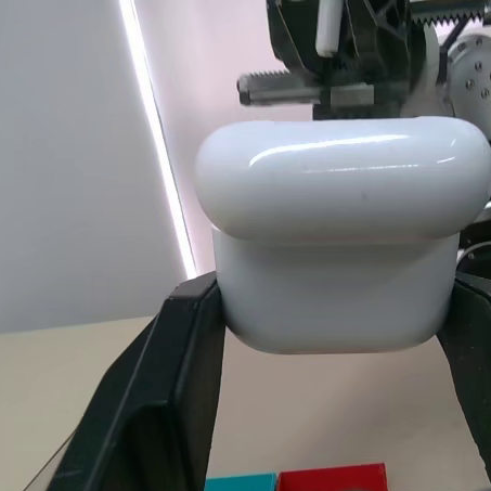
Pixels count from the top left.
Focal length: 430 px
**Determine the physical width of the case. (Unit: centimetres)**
~4.7 cm

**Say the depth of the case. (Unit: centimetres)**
~7.3 cm

